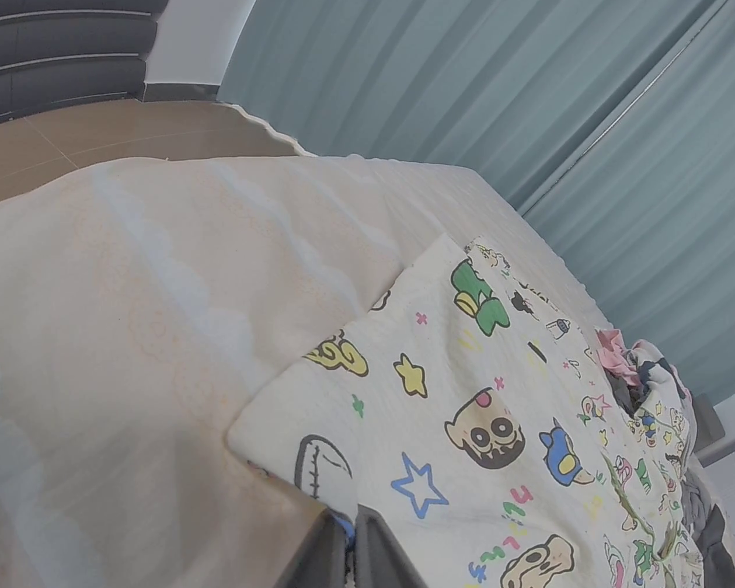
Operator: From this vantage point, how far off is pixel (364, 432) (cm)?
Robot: 9.3 centimeters
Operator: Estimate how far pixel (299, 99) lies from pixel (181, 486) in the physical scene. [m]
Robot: 1.702 meters
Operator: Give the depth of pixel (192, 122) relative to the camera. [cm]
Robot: 117.6 centimeters
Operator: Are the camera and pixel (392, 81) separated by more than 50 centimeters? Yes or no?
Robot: yes
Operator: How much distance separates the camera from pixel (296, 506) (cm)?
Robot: 7.1 centimeters
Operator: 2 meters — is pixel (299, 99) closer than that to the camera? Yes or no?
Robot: yes
